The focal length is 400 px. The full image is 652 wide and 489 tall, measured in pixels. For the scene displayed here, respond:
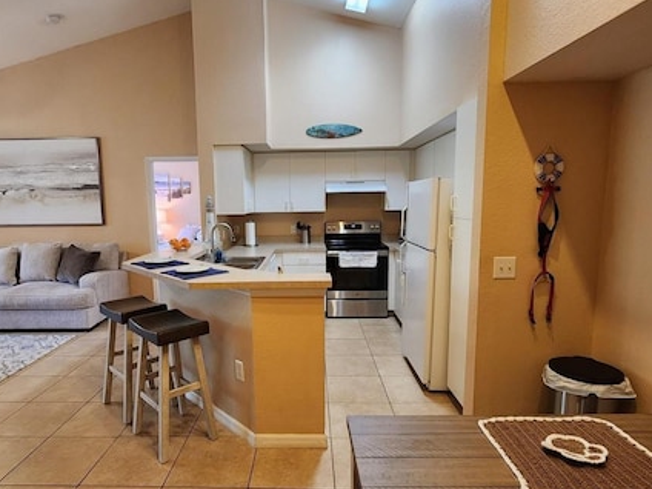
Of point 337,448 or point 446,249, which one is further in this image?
point 446,249

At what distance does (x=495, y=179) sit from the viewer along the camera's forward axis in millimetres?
2161

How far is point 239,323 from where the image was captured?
2263 mm

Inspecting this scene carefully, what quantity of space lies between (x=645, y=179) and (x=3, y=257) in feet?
19.3

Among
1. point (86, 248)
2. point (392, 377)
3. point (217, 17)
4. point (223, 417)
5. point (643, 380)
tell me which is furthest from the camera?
point (86, 248)

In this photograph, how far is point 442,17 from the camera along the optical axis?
290 centimetres

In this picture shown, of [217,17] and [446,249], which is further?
[217,17]

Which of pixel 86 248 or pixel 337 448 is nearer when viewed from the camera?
pixel 337 448

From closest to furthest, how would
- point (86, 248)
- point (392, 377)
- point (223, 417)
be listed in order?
point (223, 417) → point (392, 377) → point (86, 248)

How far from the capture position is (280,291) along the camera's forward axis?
2143mm

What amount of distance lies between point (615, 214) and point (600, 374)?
79 cm

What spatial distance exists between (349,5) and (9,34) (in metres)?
3.62

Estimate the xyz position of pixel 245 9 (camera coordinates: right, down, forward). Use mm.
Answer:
(-812, -2314, 3882)

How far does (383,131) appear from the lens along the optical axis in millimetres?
4605

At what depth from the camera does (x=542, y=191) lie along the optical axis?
2.17 metres

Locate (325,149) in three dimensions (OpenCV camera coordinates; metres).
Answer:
(-0.03, -1.11, 4.70)

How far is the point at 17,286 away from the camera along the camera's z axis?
4193mm

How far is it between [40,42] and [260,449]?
4.99 m

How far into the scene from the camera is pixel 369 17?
4.33m

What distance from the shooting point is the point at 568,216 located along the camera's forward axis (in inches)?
87.0

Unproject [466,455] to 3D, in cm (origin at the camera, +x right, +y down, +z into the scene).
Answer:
(37, 56, 110)

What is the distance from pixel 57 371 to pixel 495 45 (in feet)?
12.8

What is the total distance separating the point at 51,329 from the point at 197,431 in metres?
2.76
